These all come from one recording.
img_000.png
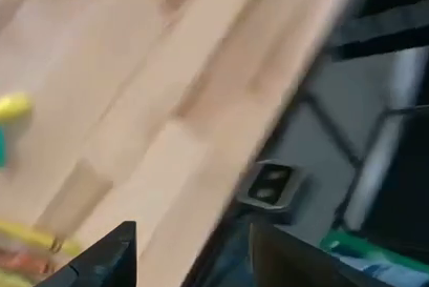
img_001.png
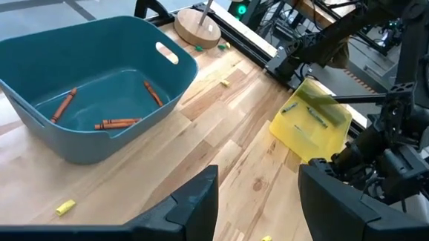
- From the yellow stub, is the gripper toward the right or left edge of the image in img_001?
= right
